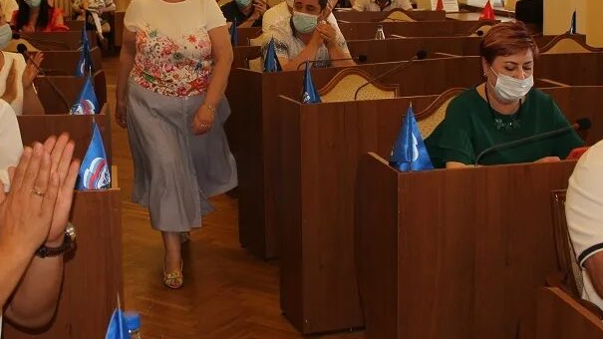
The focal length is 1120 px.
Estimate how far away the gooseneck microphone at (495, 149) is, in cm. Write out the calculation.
Edge pixels: (477, 158), (590, 122)
True size across the line of sight ≈ 40.0 cm
Apparent size = sqrt((590 - 477)^2 + (158 - 122)^2) = 119 px
Distance = focal length * true size / apparent size = 1120 * 40.0 / 119 = 376.5 cm
